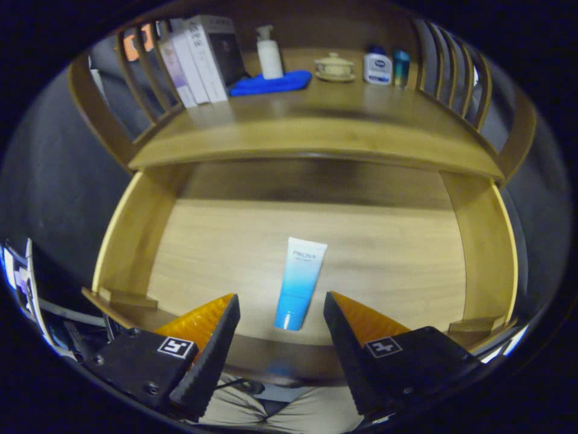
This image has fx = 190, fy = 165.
farther-by the blue cloth near (271, 83) vs the white-to-blue tube near (300, 283): 6.5cm
farther-by the surface at (201, 114) vs the surface at (171, 154): 6.5cm
farther-by the countertop near (316, 129) vs the surface at (147, 337): 12.8cm
farther-by the surface at (357, 176) vs the wooden drawer near (135, 242): 8.1cm
